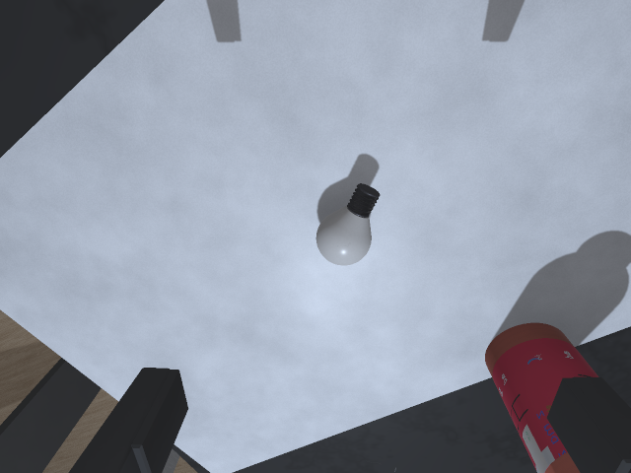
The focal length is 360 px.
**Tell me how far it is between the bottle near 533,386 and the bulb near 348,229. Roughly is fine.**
15 centimetres.

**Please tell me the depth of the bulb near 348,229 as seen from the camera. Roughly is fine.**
19 centimetres.

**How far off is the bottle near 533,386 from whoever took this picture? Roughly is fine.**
21 centimetres.

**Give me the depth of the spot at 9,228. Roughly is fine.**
23 centimetres.

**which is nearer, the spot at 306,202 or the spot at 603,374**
The spot at 306,202.

